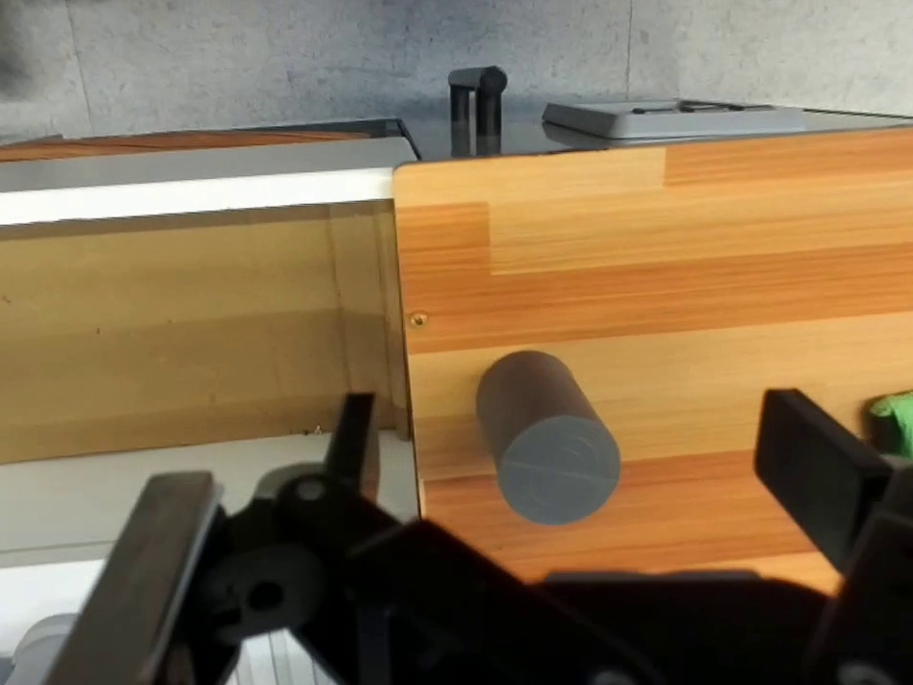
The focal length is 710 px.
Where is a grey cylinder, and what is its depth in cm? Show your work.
Position in the image: (553, 447)
Opposite edges: (496, 468), (591, 407)
Apparent size = √((591 − 496)² + (468 − 407)²) = 113 px
Actual size ≈ 3.9 cm
Distance = focal length × actual size ÷ apparent size = 710 × 3.9 ÷ 113 = 24.5 cm
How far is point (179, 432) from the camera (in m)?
0.405
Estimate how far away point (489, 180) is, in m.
0.271
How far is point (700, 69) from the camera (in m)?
0.814
